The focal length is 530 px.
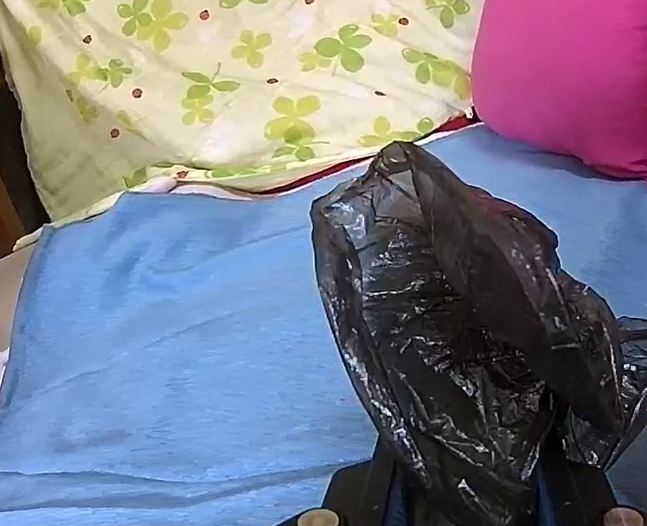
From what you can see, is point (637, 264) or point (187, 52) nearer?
point (637, 264)

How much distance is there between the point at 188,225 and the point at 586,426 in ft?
2.062

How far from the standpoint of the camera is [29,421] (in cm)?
46.7

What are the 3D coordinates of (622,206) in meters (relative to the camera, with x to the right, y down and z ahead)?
(0.253, -0.052, 0.399)

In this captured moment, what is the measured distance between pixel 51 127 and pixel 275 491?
3.205ft

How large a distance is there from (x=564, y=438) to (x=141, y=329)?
20.12 inches

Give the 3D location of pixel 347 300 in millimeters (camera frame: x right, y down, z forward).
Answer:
(4, 7, 97)

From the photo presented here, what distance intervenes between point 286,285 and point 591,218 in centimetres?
28.0

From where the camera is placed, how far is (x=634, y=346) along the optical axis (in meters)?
0.107

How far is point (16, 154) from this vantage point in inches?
38.43

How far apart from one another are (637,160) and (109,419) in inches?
20.45

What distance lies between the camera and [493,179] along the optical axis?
0.536 meters

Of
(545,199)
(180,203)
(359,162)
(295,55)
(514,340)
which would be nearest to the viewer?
(514,340)

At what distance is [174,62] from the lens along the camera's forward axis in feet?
2.955

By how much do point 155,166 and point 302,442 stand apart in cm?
76.8

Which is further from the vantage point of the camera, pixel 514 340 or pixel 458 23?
pixel 458 23

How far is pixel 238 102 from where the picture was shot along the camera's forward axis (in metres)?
0.869

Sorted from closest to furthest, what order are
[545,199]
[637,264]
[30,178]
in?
[637,264]
[545,199]
[30,178]

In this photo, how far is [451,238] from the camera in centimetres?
8.9

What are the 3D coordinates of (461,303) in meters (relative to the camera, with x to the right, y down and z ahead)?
(0.024, 0.007, 0.089)

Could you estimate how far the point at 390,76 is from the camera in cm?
85.9

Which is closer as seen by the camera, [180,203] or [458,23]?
[180,203]

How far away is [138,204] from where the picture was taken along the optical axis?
2.221ft
